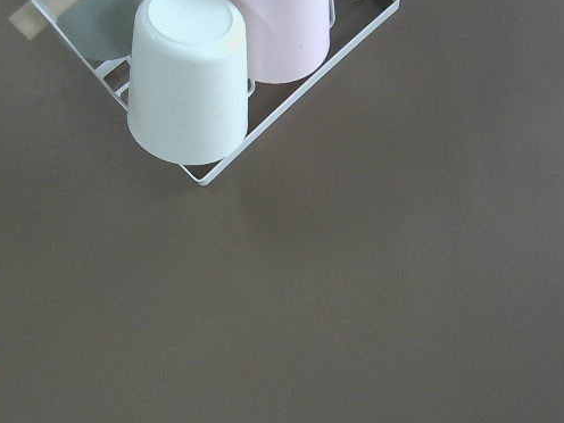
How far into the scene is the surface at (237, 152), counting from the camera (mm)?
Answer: 376 millimetres
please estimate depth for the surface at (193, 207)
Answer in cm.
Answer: 37.7 centimetres
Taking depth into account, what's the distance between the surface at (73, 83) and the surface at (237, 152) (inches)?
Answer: 5.4 inches
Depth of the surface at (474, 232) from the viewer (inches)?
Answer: 14.0 inches
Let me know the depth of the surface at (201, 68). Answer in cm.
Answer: 25.3 centimetres
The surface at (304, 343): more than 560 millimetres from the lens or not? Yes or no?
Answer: no
